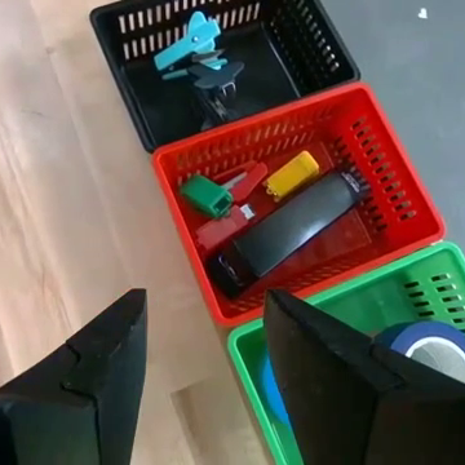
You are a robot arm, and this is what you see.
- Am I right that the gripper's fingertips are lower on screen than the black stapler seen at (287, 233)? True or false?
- True.
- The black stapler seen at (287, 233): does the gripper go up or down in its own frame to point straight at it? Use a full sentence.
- In the gripper's frame, the vertical direction toward the black stapler seen at (287, 233) is down.
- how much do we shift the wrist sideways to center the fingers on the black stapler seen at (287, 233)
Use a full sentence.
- For the fingers to line up with the black stapler seen at (287, 233), the hand should shift 5.7 centimetres to the right.
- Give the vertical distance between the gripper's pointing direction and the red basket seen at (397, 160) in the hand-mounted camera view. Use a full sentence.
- In tool coordinates, the vertical delta from the gripper's pointing axis to the red basket seen at (397, 160) is 0.5 centimetres up.
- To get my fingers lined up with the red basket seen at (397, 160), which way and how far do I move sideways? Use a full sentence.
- Compared with the fingertips, the red basket seen at (397, 160) sits off to the side by 13.2 centimetres to the right.
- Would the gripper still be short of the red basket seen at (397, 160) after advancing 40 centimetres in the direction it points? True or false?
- False.
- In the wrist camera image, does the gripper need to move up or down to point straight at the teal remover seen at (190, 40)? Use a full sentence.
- To line up on the teal remover seen at (190, 40), the camera view shows the gripper should go up.
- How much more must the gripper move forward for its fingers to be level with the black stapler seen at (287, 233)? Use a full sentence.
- Counting only the direction the gripper points, the black stapler seen at (287, 233) is ahead of the jaw tips by 13.5 centimetres.
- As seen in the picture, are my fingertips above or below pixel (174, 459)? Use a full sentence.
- In the picture, the fingertips are above pixel (174, 459).
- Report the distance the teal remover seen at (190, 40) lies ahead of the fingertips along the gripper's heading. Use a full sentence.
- Depth-wise, along the approach, the teal remover seen at (190, 40) lies in front of the fingers by 22.8 centimetres.
